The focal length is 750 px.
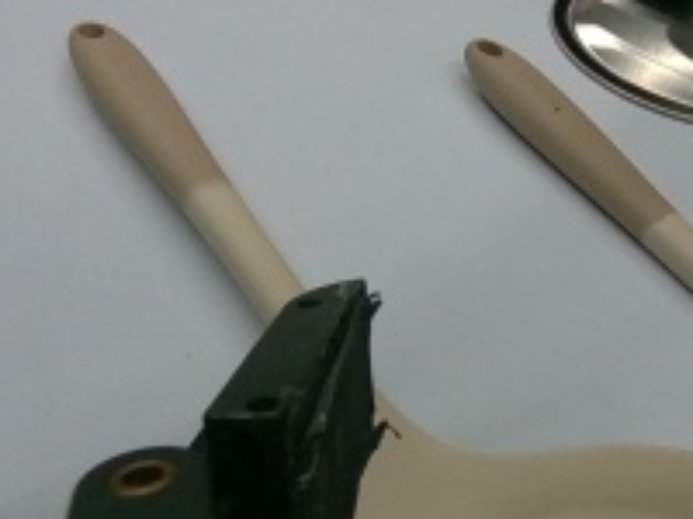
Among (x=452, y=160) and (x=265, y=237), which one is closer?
(x=265, y=237)

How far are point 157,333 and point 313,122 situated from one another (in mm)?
106

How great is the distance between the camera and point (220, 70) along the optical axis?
0.301 m

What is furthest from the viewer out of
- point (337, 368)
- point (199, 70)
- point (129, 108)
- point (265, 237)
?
point (199, 70)

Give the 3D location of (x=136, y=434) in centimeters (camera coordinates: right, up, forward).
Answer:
(-4.7, -4.0, 18.4)

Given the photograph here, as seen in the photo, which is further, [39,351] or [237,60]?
[237,60]

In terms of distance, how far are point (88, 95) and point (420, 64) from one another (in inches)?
4.83

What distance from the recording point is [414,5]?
0.346 metres

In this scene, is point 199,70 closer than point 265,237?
No

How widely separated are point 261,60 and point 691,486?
22.8cm

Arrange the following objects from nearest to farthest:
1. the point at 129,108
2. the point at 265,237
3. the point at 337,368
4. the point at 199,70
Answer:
the point at 337,368, the point at 265,237, the point at 129,108, the point at 199,70

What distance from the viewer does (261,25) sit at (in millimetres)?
328

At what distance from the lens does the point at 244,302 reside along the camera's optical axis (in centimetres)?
21.4

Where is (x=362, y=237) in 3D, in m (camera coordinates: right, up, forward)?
(0.006, 0.007, 0.233)

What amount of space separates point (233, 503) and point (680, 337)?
0.168 metres

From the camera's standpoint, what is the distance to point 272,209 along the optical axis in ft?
0.795

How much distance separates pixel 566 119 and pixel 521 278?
2.78 inches

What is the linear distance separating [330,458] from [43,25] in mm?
290

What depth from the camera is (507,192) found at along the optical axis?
249 millimetres

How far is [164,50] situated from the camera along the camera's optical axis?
12.25 inches

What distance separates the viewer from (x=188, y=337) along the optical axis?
0.204 m

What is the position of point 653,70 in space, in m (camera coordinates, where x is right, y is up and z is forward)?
(0.127, 0.079, 0.298)

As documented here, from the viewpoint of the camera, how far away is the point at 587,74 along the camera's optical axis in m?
0.305
